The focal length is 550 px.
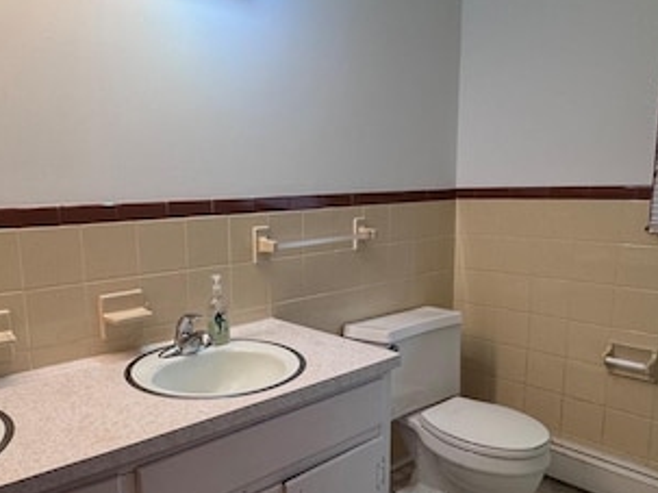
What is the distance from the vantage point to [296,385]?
48.5 inches

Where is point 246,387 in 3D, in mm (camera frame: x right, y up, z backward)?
(-235, -392, -1460)

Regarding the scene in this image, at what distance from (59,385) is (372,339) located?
1.07 metres

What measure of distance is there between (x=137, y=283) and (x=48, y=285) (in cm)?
24

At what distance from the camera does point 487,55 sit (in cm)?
240

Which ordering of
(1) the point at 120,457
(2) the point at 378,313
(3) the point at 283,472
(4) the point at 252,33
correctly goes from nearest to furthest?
(1) the point at 120,457 < (3) the point at 283,472 < (4) the point at 252,33 < (2) the point at 378,313

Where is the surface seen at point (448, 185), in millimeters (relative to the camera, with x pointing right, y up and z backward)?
(496, 254, -2481)

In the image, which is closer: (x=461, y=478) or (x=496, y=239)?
(x=461, y=478)

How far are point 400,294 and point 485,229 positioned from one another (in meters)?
0.50

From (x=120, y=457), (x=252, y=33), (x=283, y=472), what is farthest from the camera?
(x=252, y=33)

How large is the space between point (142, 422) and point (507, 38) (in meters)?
2.06

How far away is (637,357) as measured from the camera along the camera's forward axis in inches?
82.7

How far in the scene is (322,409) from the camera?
129cm

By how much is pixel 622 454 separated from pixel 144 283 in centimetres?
188

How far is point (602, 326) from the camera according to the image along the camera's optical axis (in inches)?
85.4

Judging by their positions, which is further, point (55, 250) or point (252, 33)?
point (252, 33)

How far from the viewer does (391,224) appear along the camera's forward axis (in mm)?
2202

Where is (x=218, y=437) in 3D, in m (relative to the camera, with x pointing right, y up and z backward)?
(-0.23, -0.39, -1.07)

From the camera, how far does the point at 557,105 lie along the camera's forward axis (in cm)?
224

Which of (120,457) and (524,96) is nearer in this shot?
(120,457)

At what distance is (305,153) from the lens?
1.87 meters

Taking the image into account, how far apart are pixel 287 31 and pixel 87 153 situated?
2.56 ft

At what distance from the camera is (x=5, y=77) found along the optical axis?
1.21m
